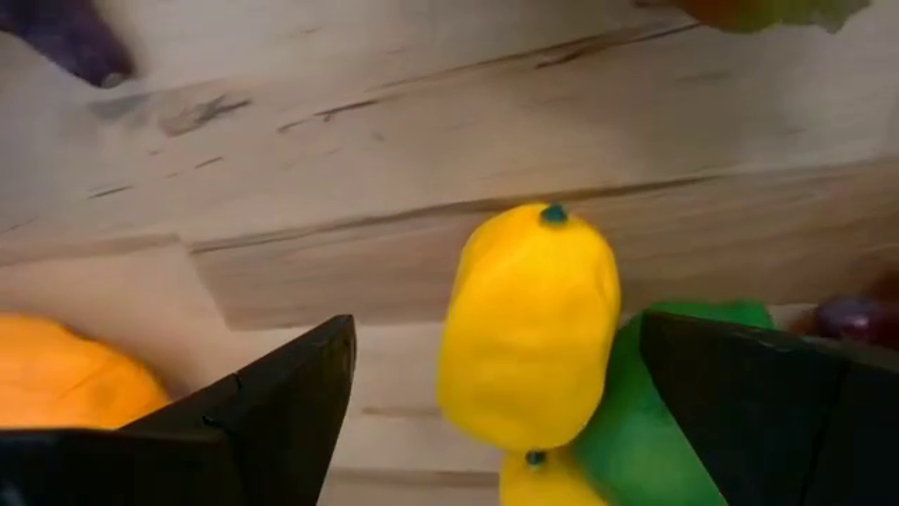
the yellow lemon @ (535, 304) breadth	37 mm
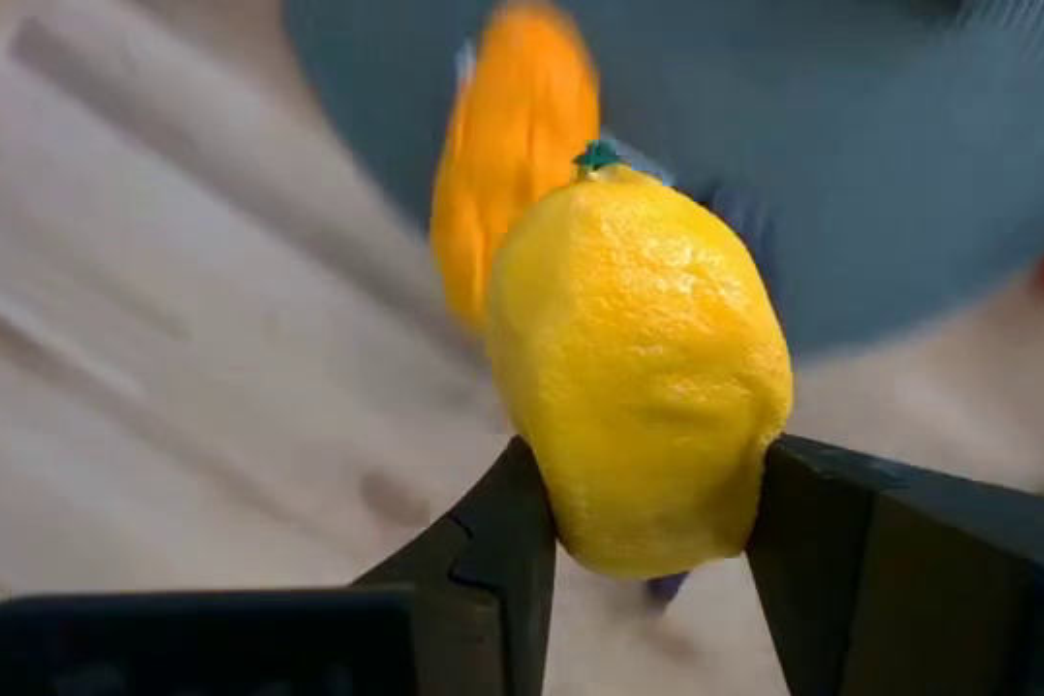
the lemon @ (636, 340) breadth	39 mm
